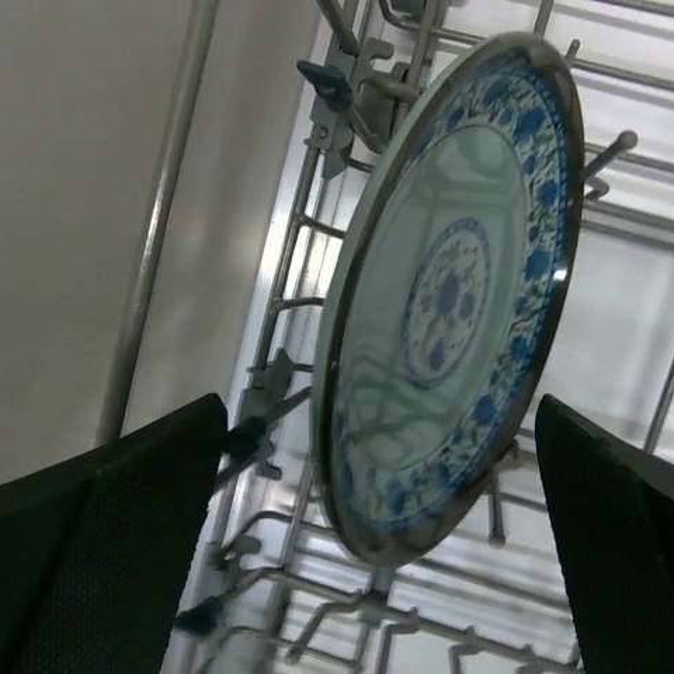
Prompt: If the patterned plate located at (441, 316) were knocked straight sideways toward the closer of the photo's left and right edges, which edge would it head for, left or right?
Response: Right

Prompt: Which way should the patterned plate located at (441, 316) slide to reach the farther side edge of the photo, right or left?
Response: Left

